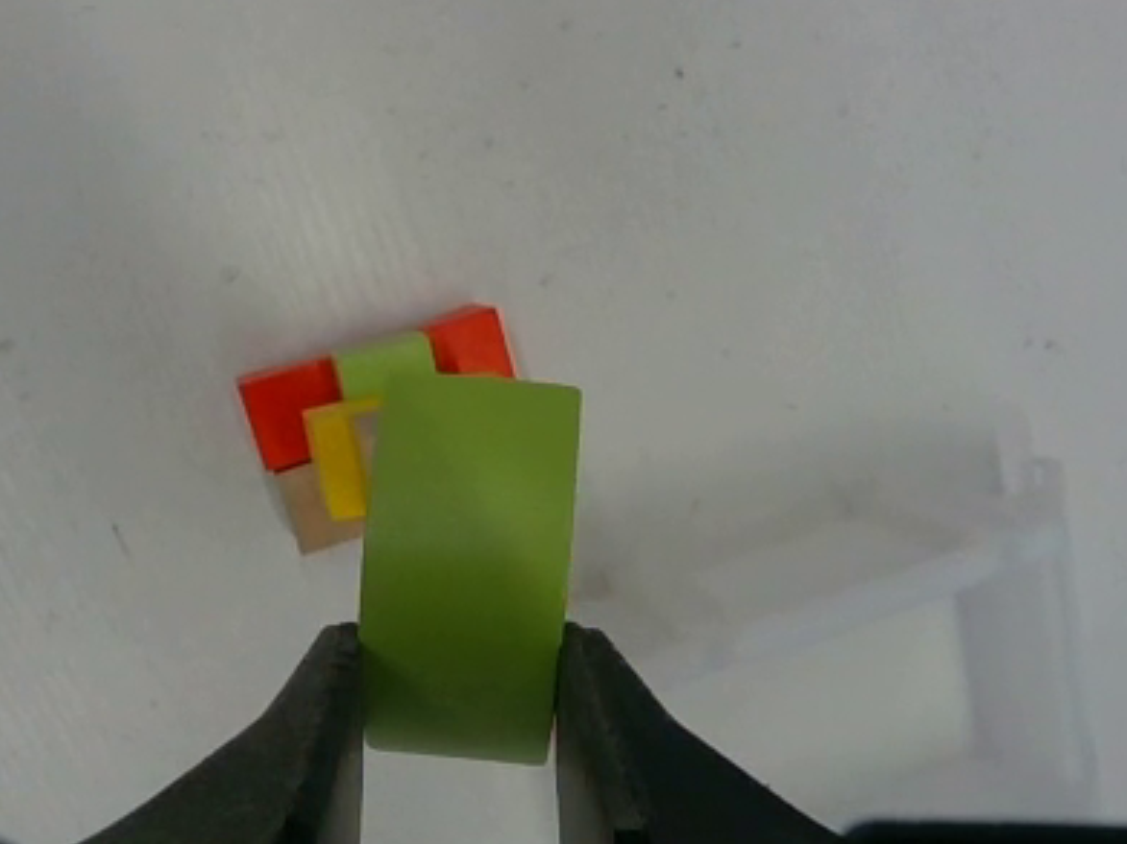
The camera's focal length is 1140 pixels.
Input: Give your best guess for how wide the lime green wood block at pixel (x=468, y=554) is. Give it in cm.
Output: 2.6 centimetres
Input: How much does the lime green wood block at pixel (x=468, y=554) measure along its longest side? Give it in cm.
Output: 4.9 centimetres
